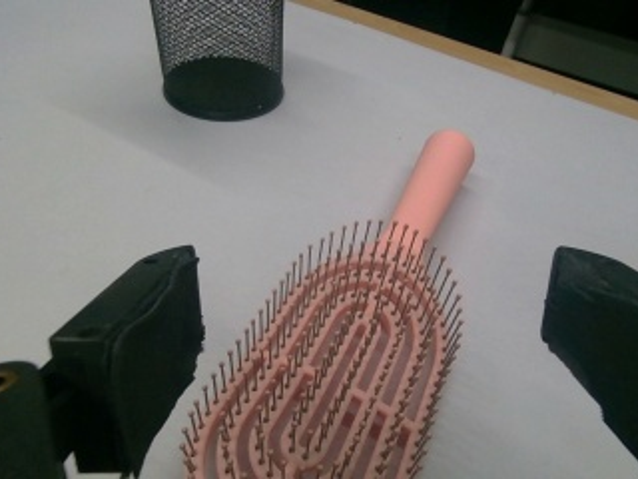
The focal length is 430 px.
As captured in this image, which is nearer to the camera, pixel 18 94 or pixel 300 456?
pixel 300 456

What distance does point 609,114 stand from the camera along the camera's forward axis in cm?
34.6

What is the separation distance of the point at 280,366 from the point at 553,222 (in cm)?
18.3

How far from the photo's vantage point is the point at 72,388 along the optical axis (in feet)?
0.21

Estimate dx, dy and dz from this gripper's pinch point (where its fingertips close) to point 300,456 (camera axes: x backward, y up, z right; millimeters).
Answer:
(-23, -61, -19)

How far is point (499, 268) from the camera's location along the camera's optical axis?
0.708 feet

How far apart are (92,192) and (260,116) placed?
11.8 cm

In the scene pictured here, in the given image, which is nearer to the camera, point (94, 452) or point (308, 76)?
point (94, 452)

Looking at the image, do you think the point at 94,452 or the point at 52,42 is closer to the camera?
the point at 94,452

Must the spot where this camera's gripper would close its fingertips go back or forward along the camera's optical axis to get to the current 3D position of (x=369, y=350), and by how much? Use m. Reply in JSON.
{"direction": "forward", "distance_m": 0.052}

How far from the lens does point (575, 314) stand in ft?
0.27

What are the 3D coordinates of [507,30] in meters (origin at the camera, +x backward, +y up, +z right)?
(-1.500, 0.737, 0.666)

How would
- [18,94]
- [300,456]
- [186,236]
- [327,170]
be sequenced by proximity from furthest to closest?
1. [18,94]
2. [327,170]
3. [186,236]
4. [300,456]

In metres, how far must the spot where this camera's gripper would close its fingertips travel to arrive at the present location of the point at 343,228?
0.12

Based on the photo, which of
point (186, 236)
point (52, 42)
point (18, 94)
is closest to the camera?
point (186, 236)

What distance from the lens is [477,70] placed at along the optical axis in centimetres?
38.2

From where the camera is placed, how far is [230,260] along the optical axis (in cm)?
20.5

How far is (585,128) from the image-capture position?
32.6cm

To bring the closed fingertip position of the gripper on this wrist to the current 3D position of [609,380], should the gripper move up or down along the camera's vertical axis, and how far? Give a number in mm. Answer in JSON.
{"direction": "down", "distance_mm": 18}

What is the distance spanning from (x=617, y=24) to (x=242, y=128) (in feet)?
5.23

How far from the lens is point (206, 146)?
26.4 cm

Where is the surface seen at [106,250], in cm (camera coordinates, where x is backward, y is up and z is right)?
(-20.2, -0.5, -9.7)

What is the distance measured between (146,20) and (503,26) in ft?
4.86

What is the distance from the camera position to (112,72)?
1.038ft

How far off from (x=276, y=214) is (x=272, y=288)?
1.91 inches

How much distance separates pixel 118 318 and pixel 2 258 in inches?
6.51

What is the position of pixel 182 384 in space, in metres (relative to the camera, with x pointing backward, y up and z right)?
(-0.085, -0.028, -0.026)
